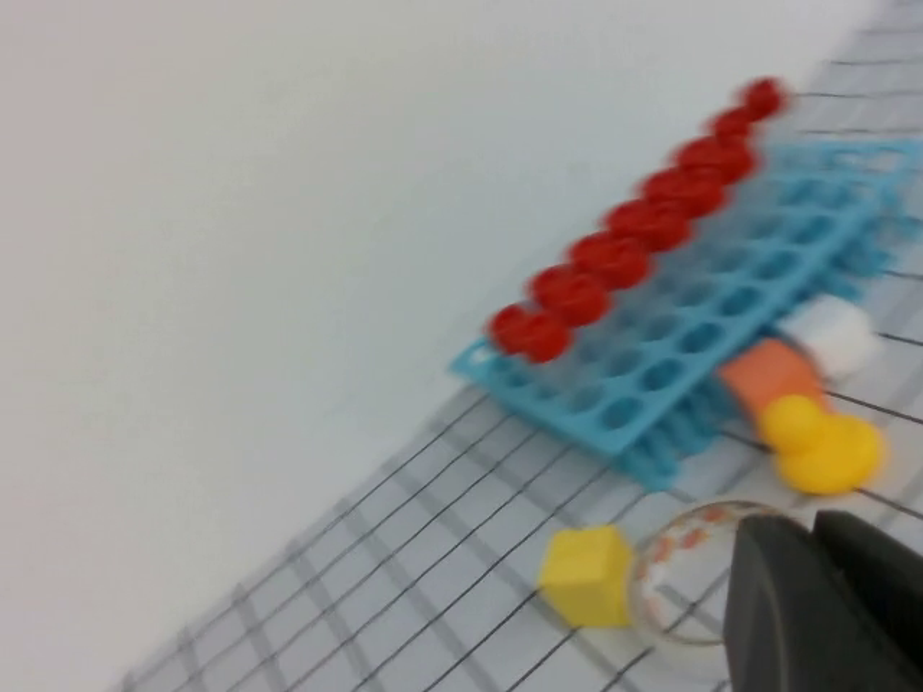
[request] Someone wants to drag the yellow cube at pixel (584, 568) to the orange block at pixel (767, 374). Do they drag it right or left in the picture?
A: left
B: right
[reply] B
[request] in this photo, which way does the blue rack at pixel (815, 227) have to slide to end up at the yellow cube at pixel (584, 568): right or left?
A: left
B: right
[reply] A
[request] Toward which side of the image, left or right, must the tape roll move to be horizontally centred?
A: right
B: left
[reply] B
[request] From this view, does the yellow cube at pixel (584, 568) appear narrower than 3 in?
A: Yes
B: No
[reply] A
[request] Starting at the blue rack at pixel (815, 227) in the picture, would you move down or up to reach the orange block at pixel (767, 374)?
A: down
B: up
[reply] A
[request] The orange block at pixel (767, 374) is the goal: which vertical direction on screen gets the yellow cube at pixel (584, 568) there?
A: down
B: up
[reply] B
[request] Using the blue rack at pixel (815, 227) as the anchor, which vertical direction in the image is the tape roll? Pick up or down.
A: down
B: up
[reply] A
